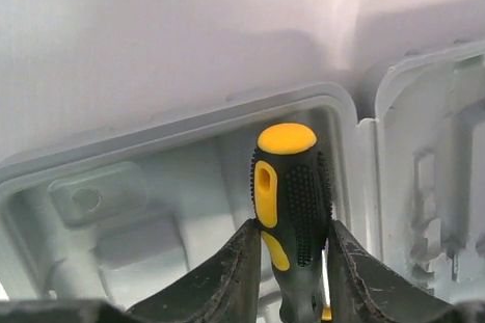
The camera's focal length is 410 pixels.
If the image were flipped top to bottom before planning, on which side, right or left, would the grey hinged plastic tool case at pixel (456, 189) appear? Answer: Right
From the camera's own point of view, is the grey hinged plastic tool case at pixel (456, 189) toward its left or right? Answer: Right
